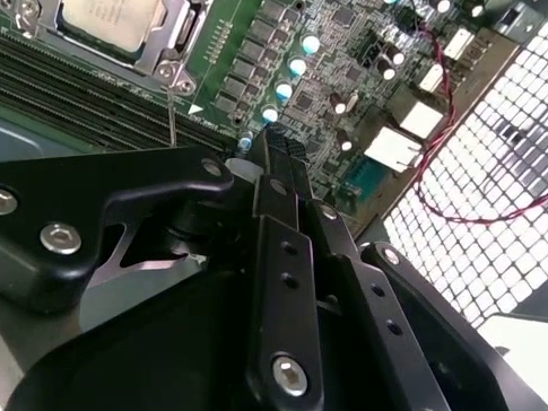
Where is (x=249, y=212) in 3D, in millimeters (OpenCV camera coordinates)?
(-6, 2, 113)

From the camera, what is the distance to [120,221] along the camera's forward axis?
0.296ft

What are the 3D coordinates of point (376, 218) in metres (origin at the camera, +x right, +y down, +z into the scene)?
(0.053, 0.007, 0.238)

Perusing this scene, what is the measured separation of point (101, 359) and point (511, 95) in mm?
181

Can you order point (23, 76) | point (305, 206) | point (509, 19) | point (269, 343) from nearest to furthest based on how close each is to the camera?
1. point (269, 343)
2. point (305, 206)
3. point (509, 19)
4. point (23, 76)

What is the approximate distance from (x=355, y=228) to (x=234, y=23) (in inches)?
4.92

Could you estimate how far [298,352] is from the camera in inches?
2.69

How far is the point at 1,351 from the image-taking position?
64 mm

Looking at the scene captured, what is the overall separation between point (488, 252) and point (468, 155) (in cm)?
4.9

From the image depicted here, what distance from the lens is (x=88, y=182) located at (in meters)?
0.085

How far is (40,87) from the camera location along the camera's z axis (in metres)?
0.223

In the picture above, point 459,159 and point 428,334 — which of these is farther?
point 459,159

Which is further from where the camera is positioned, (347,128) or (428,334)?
(347,128)

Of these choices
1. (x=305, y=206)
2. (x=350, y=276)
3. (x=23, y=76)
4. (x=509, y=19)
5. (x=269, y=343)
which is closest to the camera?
(x=269, y=343)

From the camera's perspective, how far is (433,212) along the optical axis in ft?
0.647

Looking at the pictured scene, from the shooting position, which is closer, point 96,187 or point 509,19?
point 96,187

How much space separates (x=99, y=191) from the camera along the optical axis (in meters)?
0.085

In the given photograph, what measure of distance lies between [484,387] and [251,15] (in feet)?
0.591

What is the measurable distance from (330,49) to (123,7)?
100 mm

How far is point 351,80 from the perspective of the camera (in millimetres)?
228

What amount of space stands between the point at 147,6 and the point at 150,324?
6.82 inches

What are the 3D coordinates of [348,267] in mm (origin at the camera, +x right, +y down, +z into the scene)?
(16, 13, 98)

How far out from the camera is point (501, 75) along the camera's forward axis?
0.634 feet
